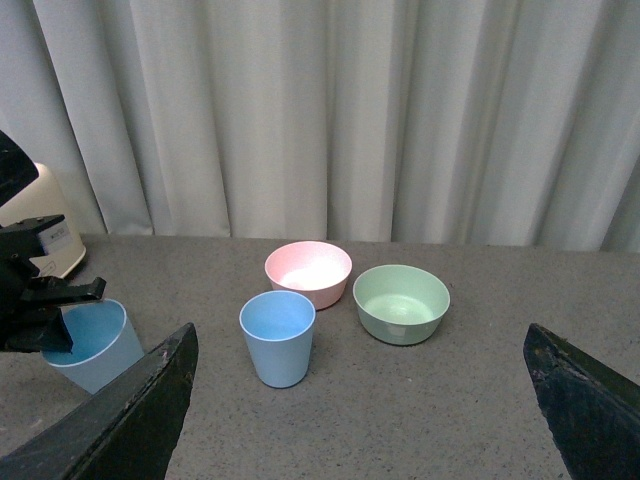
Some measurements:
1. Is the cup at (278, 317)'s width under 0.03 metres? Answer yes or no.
no
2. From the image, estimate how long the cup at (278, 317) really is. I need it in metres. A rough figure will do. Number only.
0.10
